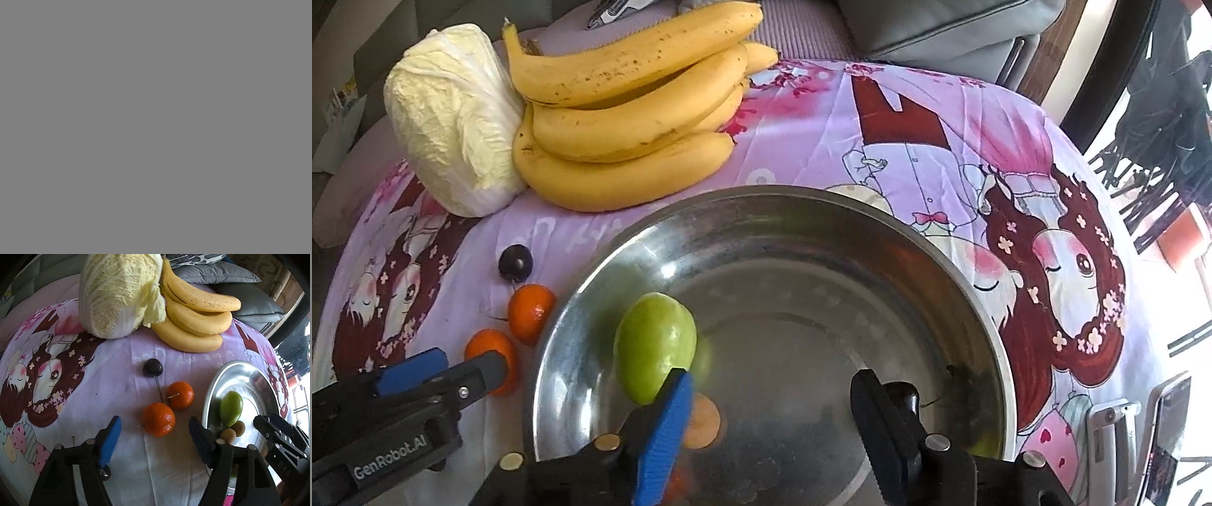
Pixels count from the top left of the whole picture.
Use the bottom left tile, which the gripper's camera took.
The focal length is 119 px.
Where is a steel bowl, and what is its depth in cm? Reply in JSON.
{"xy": [213, 389], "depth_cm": 14.4}
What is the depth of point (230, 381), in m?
0.18
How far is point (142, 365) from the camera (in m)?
0.17
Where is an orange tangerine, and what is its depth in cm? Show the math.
Pixel: (158, 419)
Edges: (143, 425), (173, 413)
Size in the image = sqrt((173 - 143)**2 + (425 - 413)**2) = 32 px
Physical size ~ 3.7 cm
Depth = focal length * physical size / size in the image = 119 * 3.7 / 32 = 13.8 cm
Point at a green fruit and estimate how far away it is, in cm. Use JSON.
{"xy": [231, 409], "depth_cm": 14.1}
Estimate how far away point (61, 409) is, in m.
0.14
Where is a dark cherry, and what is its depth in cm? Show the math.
Pixel: (153, 367)
Edges: (142, 367), (163, 367)
Size in the image = 163 - 142 = 21 px
Physical size ~ 2.8 cm
Depth = focal length * physical size / size in the image = 119 * 2.8 / 21 = 15.9 cm
